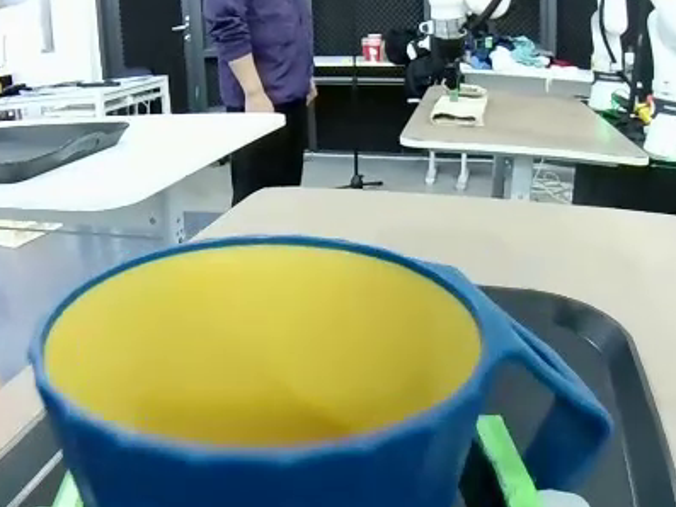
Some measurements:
Query: The spot at pixel (416, 478): more than 0.04 m from the lens or not? Reply YES or NO.
Result: YES
Query: What's the camera depth reading for the spot at pixel (343, 480)? Give it in metres. Number only.
Result: 0.076
Query: Quick one: depth of the spot at pixel (183, 38)? Give it in metres. Number only.
Result: 4.770
Query: the spot at pixel (644, 298) further from lens than the spot at pixel (203, 353)
Reply YES or NO.
Result: YES
Query: What's the depth to the spot at pixel (355, 155)? Give it in metres. Number only.
Result: 4.231
Query: Under 0.067 m from the camera, the spot at pixel (394, 319)? Reply YES or NO.
Result: NO
Query: Checking: how far is the spot at pixel (644, 298) from the spot at pixel (355, 155)? Give it in metres. Number only.
Result: 3.909
